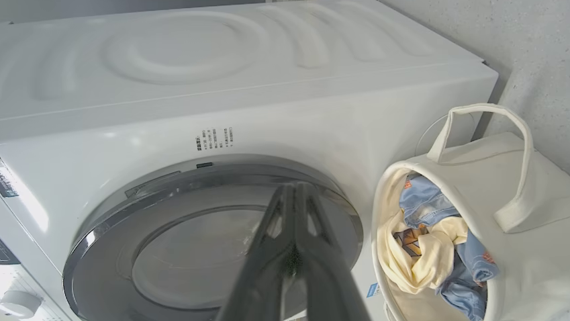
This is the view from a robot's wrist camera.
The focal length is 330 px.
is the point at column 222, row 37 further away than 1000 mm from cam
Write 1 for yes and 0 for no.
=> 0
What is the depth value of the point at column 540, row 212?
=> 357 mm.
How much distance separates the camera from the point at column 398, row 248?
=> 460 mm.
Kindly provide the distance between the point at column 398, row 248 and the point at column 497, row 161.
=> 172 mm.
